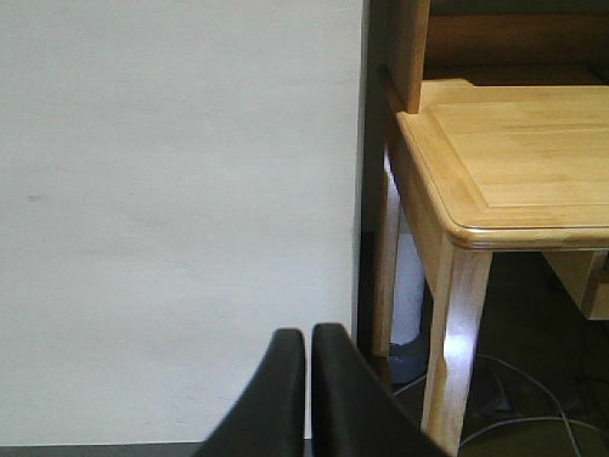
Prompt: The surface at (536,225) and the surface at (9,253): which is further from the camera?
Response: the surface at (9,253)

Prompt: Find the depth of the surface at (148,395). Roughly is fine. Say it as you would aloud.
Response: one hundred five centimetres

Prompt: What distance separates the surface at (13,198) from the camera? Roughly is fine. Say it as you would aloud.
Response: eighty-four centimetres

Prompt: Work out how far the surface at (218,43) is from the camera's viewpoint. Roughly is fine. Say it as you would aloud.
Response: seventy-four centimetres

Prompt: If I'm looking through this camera, how far away is the surface at (325,272)? Roughly is fine. Say it as you would aloud.
Response: ninety-two centimetres

